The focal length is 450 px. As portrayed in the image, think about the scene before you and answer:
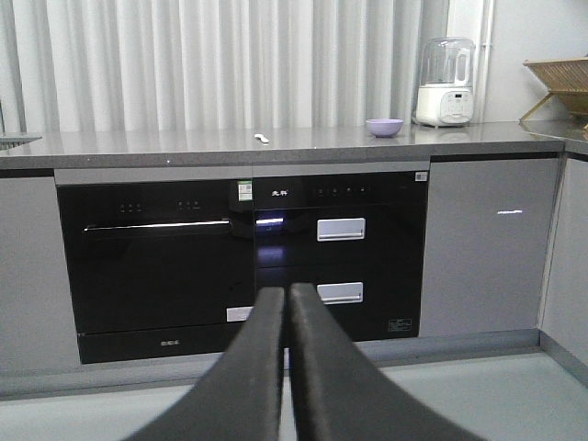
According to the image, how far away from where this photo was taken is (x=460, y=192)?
1536 millimetres

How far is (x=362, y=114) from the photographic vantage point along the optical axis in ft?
6.757

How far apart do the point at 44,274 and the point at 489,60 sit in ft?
6.464

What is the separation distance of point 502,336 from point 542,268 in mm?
299

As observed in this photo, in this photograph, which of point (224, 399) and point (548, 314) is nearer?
point (224, 399)

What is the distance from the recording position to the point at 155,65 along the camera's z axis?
1911mm

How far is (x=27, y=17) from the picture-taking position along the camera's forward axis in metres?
1.821

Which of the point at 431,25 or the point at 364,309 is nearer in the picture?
the point at 364,309

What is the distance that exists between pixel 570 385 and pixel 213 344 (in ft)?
4.019

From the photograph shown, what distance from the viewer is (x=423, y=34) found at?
2042 mm

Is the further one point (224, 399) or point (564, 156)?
point (564, 156)

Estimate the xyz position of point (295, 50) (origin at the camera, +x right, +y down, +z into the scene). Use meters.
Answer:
(0.047, -0.653, 1.978)

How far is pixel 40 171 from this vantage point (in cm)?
133.9

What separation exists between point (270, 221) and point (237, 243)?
0.127 meters

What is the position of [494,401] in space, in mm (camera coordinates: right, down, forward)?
(682, 654, 1491)

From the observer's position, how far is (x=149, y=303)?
4.890 feet

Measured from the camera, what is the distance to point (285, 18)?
1939 millimetres
